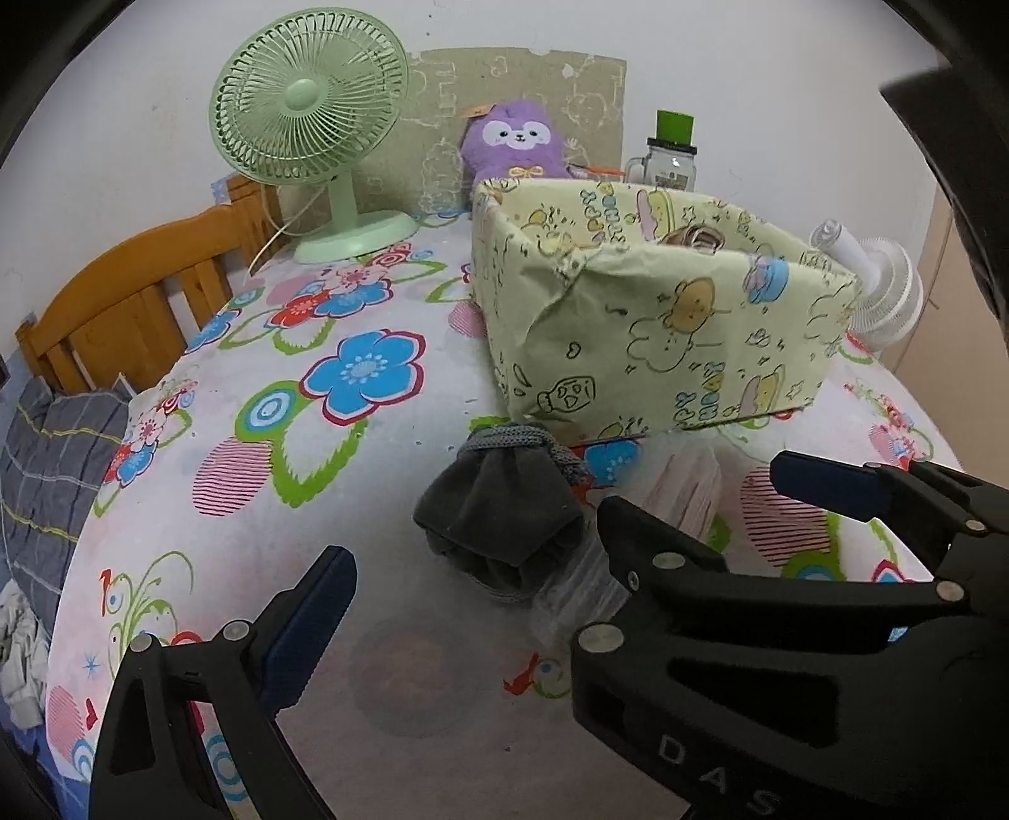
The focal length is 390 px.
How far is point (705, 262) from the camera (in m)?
0.11
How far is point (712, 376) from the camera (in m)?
0.16
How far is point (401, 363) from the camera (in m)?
0.23
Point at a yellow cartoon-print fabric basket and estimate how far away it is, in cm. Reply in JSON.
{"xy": [635, 308], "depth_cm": 12.4}
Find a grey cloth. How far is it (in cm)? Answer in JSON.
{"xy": [502, 513], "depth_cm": 11.8}
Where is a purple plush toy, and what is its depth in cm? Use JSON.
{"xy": [513, 140], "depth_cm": 38.8}
